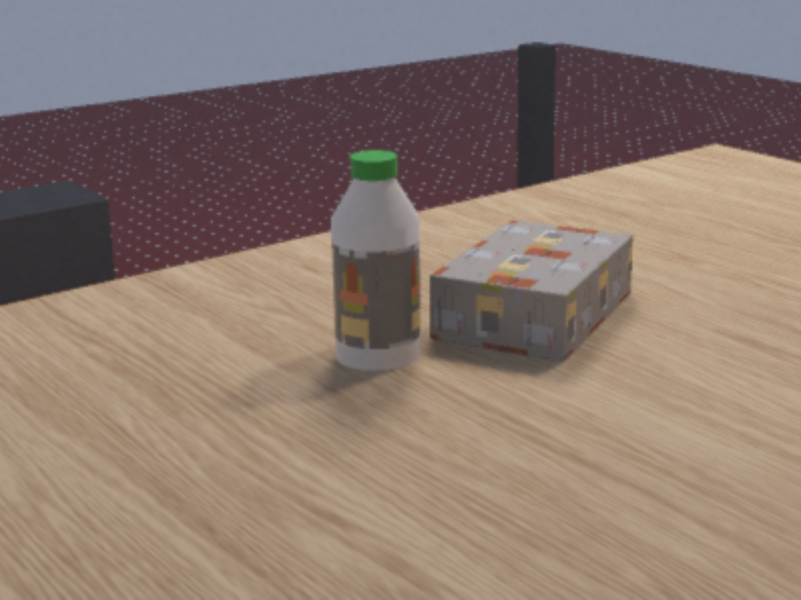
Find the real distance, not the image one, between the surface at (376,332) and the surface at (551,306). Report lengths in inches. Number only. 4.6
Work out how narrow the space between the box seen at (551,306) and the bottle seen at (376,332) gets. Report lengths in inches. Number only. 0.5
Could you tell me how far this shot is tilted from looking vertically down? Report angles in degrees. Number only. 70
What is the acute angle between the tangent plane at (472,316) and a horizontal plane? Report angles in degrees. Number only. 90
